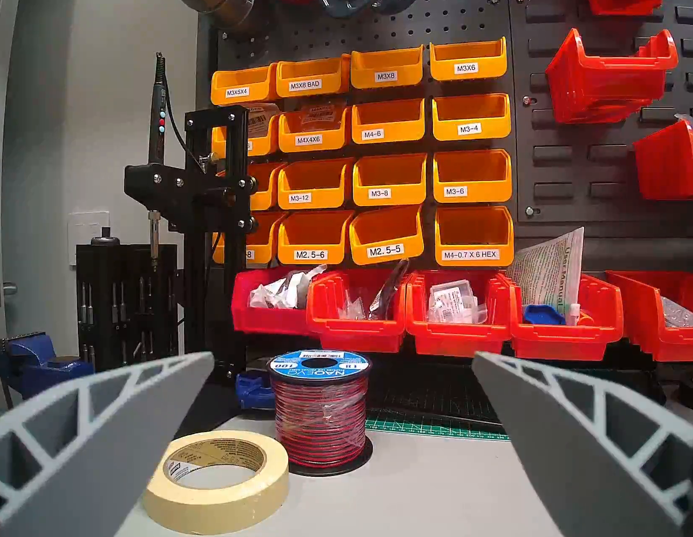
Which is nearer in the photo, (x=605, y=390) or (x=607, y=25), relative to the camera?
(x=605, y=390)

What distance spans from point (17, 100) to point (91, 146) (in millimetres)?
310

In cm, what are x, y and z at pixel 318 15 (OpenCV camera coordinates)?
(-4.3, -38.8, 59.1)

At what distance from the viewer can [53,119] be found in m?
0.868

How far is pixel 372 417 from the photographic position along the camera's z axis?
456 mm

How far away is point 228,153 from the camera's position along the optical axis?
497 millimetres

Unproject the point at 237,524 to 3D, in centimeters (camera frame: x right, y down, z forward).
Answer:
(-7.4, 17.7, 27.0)

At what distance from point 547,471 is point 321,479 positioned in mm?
300

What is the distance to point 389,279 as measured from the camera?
0.475 metres

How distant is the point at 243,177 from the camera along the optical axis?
49.1cm

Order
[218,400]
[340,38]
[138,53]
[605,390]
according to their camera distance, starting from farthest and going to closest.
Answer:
[138,53] → [340,38] → [218,400] → [605,390]

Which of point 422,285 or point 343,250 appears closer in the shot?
point 422,285

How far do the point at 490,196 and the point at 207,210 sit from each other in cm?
33.5

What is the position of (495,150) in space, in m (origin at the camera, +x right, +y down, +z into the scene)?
(0.188, -0.147, 0.500)

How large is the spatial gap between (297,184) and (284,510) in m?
0.394

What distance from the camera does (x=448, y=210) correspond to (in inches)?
19.93

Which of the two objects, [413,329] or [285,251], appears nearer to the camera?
[413,329]

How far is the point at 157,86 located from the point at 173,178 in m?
0.103

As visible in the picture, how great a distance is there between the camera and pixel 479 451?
0.382 meters

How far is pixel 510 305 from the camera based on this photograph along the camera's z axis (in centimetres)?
38.5

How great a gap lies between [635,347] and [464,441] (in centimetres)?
34.6

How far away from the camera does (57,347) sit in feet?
2.979

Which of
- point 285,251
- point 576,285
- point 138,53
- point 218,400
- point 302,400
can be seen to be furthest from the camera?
point 138,53
